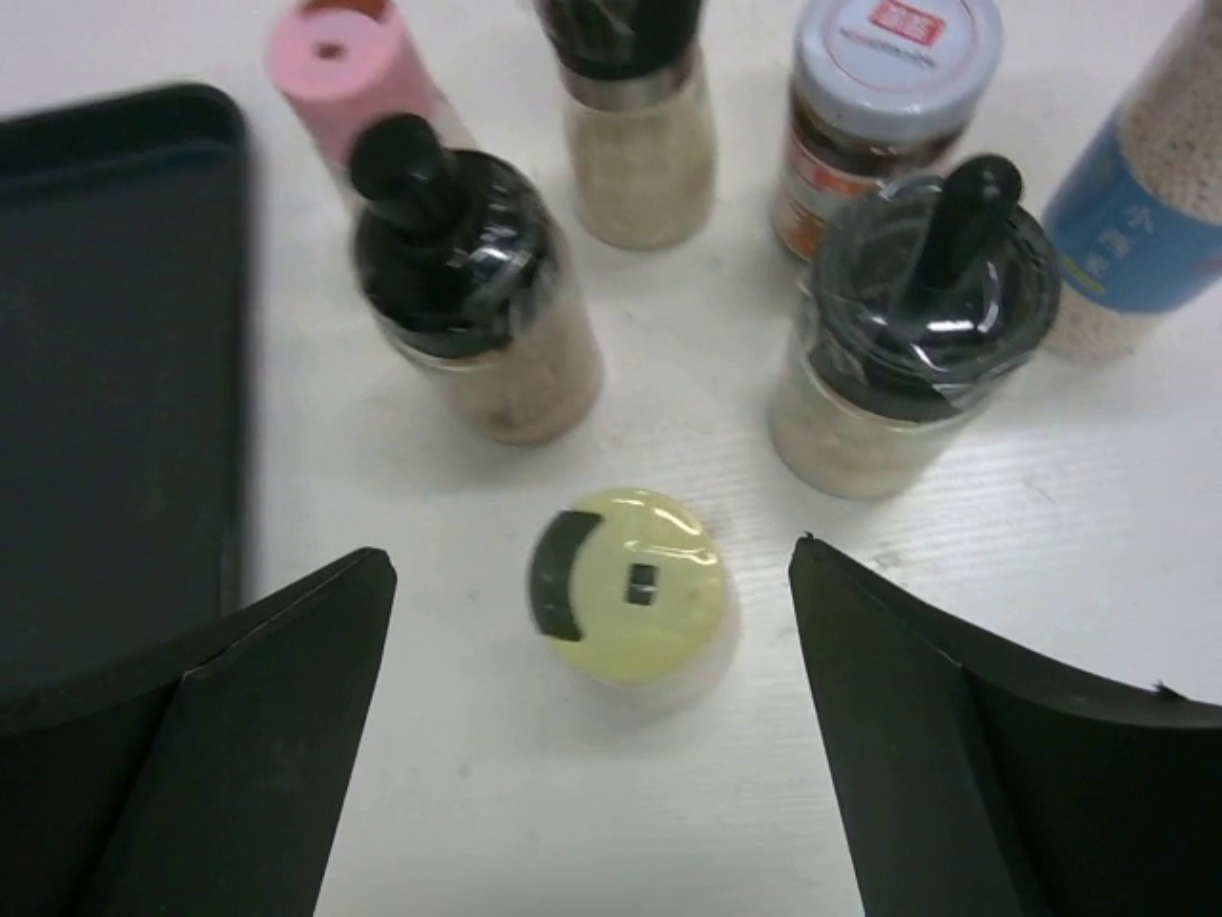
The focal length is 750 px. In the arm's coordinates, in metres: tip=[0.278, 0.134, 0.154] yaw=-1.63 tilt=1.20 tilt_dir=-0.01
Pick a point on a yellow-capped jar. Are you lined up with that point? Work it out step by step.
Yellow-capped jar: at (631, 591)
Spot straight below the gripper: (611, 587)
Error right in the picture ≈ 0.005 m
Error up in the picture ≈ -0.001 m
Picture right, in the arm's axes = (cos(yaw), sin(yaw)) = (cos(-1.63), sin(-1.63)) = (-0.059, -0.998)
Picture up, in the arm's axes = (-sin(yaw), cos(yaw)) = (0.998, -0.059)
Move = error right × picture right + error up × picture up = 0.005 × (-0.059, -0.998) + (-0.001) × (0.998, -0.059) = (-0.001, -0.005) m
Goal = tip + move = (0.278, 0.134) + (-0.001, -0.005) = (0.277, 0.129) m
Length of the move = √((-0.001)² + (-0.005)²) = 0.005 m
Lined up (within 0.02 m)? 0.005 < 0.02, so yes
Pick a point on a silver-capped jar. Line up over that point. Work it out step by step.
Silver-capped jar: at (888, 98)
Spot straight below the gripper: (611, 587)
Error right in the picture ≈ 0.084 m
Error up in the picture ≈ 0.145 m
Picture right, in the arm's axes = (cos(yaw), sin(yaw)) = (cos(-1.63), sin(-1.63)) = (-0.059, -0.998)
Picture up, in the arm's axes = (-sin(yaw), cos(yaw)) = (0.998, -0.059)
Move = error right × picture right + error up × picture up = 0.084 × (-0.059, -0.998) + 0.145 × (0.998, -0.059) = (0.140, -0.092) m
Goal = tip + move = (0.278, 0.134) + (0.140, -0.092) = (0.418, 0.042) m
Length of the move = √(0.140² + (-0.092)²) = 0.168 m
Already lined up (within 0.02 m)? 0.168 ≥ 0.02, so no
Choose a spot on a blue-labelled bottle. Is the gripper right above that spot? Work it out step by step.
Blue-labelled bottle: at (1156, 213)
Spot straight below the gripper: (611, 587)
Error right in the picture ≈ 0.154 m
Error up in the picture ≈ 0.104 m
Picture right, in the arm's axes = (cos(yaw), sin(yaw)) = (cos(-1.63), sin(-1.63)) = (-0.059, -0.998)
Picture up, in the arm's axes = (-sin(yaw), cos(yaw)) = (0.998, -0.059)
Move = error right × picture right + error up × picture up = 0.154 × (-0.059, -0.998) + 0.104 × (0.998, -0.059) = (0.095, -0.160) m
Goal = tip + move = (0.278, 0.134) + (0.095, -0.160) = (0.373, -0.026) m
Length of the move = √(0.095² + (-0.160)²) = 0.186 m
Lined up (within 0.02 m)? 0.186 ≥ 0.02, so no
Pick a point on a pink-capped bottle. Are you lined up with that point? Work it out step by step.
Pink-capped bottle: at (346, 58)
Spot straight below the gripper: (611, 587)
Error right in the picture ≈ -0.081 m
Error up in the picture ≈ 0.168 m
Picture right, in the arm's axes = (cos(yaw), sin(yaw)) = (cos(-1.63), sin(-1.63)) = (-0.059, -0.998)
Picture up, in the arm's axes = (-sin(yaw), cos(yaw)) = (0.998, -0.059)
Move = error right × picture right + error up × picture up = -0.081 × (-0.059, -0.998) + 0.168 × (0.998, -0.059) = (0.172, 0.071) m
Goal = tip + move = (0.278, 0.134) + (0.172, 0.071) = (0.450, 0.205) m
Length of the move = √(0.172² + 0.071²) = 0.186 m
Lined up (within 0.02 m)? 0.186 ≥ 0.02, so no
